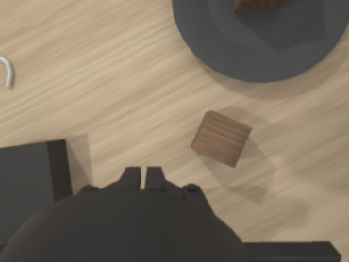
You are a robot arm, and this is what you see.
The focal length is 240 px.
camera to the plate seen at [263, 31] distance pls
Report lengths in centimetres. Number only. 26.5
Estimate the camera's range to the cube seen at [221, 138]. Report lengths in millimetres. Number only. 229
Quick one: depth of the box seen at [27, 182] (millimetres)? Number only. 226
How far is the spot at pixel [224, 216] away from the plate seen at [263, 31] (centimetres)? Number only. 20.4
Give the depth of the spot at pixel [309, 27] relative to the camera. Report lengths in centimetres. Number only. 26.1
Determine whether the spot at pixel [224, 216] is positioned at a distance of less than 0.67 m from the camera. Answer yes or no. yes
